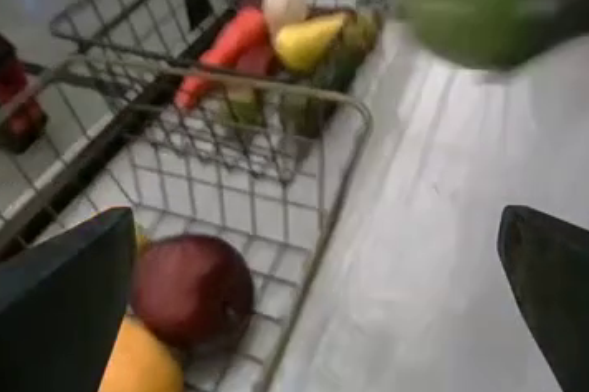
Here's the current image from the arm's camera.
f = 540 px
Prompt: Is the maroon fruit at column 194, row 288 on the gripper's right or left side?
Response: left

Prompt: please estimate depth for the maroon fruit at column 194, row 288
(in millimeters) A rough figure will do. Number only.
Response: 296

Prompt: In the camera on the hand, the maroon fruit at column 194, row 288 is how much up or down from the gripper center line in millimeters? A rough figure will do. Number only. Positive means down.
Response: 123

